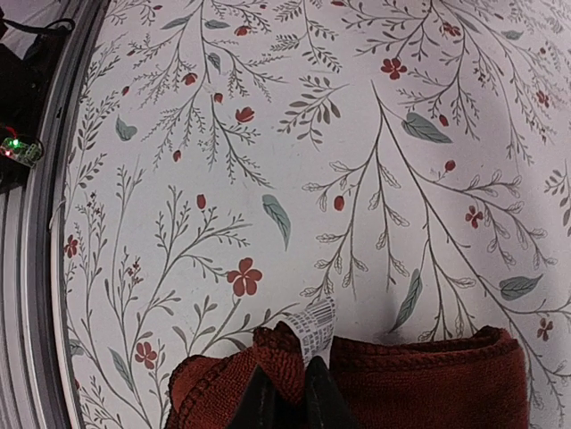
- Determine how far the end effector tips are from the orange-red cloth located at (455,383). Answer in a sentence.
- I estimate 6 centimetres.
